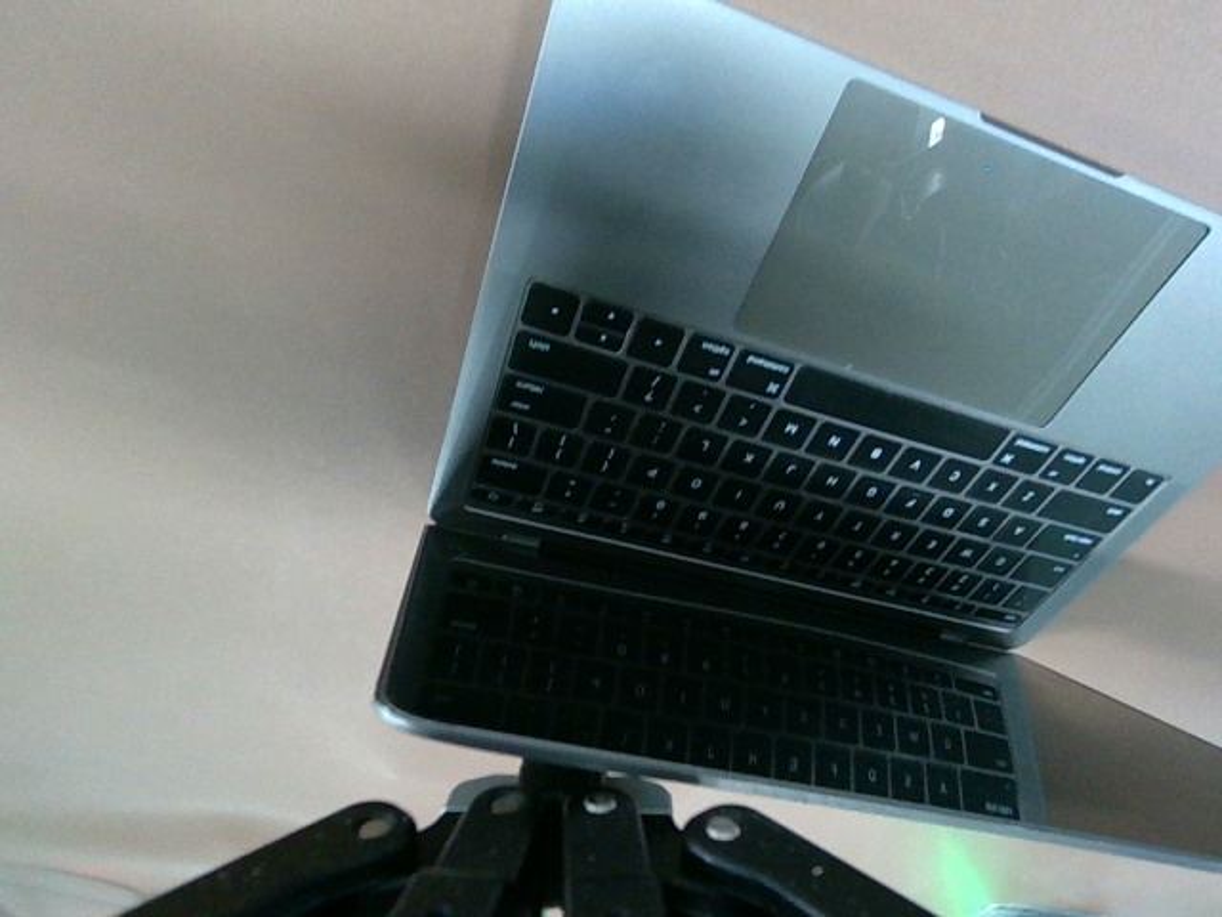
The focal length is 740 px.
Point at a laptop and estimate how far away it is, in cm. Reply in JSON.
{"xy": [842, 363], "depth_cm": 26.5}
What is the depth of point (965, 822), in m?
0.262
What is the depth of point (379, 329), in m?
0.257
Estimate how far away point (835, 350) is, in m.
0.261
